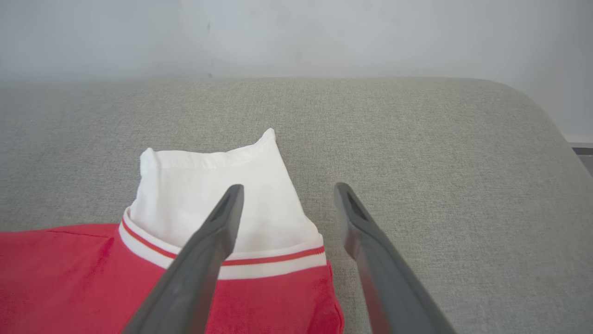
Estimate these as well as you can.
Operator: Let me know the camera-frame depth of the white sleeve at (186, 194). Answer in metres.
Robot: 0.187m.
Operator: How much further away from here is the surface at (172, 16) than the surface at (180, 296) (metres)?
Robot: 0.287m.
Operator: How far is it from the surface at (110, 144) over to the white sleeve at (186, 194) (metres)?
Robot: 0.120m.
